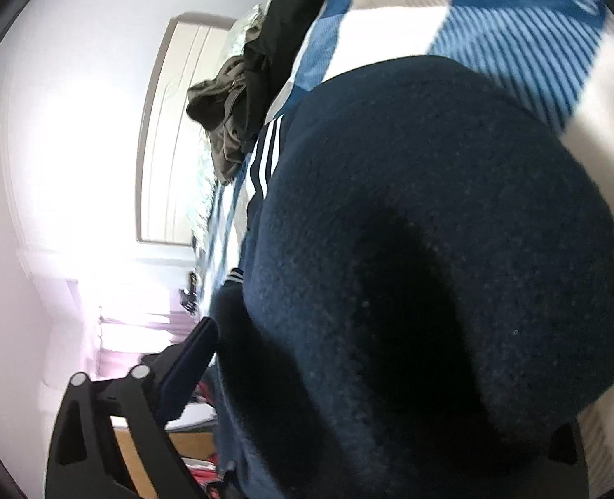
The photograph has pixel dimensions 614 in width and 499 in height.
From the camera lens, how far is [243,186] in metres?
0.695

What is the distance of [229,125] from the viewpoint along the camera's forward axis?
1.884ft

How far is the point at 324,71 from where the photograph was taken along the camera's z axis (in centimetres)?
29.0

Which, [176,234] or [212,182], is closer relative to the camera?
[212,182]

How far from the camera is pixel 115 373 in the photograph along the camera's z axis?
291.7 centimetres

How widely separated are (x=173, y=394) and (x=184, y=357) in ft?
0.054

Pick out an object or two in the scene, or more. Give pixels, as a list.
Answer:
- bed (502, 36)

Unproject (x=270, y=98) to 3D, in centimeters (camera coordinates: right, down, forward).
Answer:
(-8.3, -32.7, 47.7)

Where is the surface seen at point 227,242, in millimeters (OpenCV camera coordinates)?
(-272, -23, 837)

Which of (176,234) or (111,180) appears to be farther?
(176,234)

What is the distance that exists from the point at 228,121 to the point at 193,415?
2833 mm

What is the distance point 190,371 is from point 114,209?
7.298 feet

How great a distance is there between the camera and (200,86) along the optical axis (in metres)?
0.597

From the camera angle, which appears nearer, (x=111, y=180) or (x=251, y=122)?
(x=251, y=122)

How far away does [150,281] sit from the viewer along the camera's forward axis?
221.5 cm

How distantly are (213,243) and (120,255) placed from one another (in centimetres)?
147.0

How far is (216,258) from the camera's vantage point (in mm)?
1125

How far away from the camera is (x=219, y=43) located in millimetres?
1103
